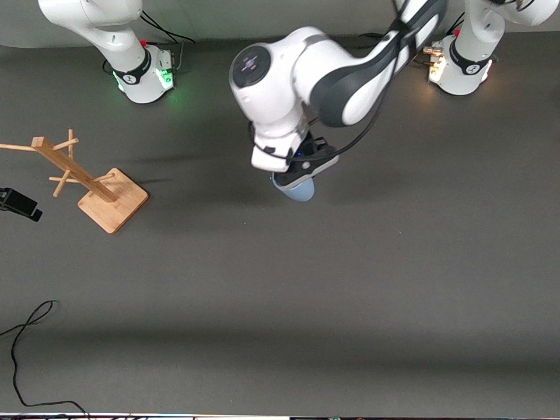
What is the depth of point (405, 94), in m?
1.240
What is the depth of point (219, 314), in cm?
102.0
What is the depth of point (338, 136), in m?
1.191
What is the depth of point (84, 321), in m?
1.020
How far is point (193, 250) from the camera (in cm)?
108.3
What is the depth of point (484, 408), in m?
0.915
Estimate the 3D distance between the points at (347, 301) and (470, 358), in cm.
32.9
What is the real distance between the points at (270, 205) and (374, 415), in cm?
61.0
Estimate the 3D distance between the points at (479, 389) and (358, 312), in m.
0.337
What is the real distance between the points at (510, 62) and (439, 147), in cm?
41.8
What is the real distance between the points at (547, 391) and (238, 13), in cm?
139.2
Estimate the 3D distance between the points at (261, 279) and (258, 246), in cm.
9.5
